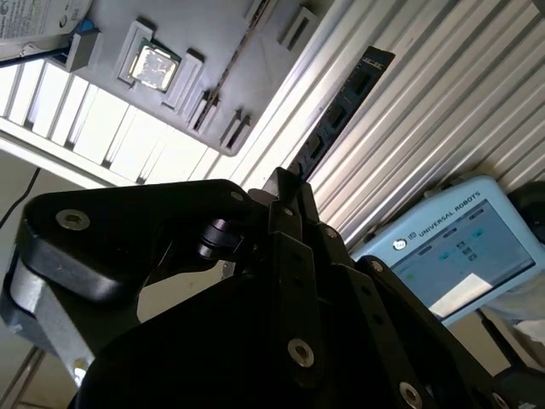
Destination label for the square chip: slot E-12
depth from camera for the surface at (364, 172)
Answer in centimeters. Don't use digits.
Thirty-nine centimetres.
Length of the straight line joining the point at (341, 108) and the surface at (109, 39)? Answer in centimeters. Don't use digits.
Twenty-five centimetres.
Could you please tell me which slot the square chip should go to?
The square chip should go to slot E-12.
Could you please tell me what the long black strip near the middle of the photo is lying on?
The ribbed metallic surface
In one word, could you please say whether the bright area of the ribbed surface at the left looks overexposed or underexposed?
Overexposed
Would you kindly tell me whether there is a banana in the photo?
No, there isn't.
How far off is the surface at (466, 20) from whoever took this picture? Answer in centimeters. Don't use digits.
Thirty-one centimetres.
Give me the depth of the point at (341, 108). Answer in centimeters. Don't use digits.
Fourteen centimetres.
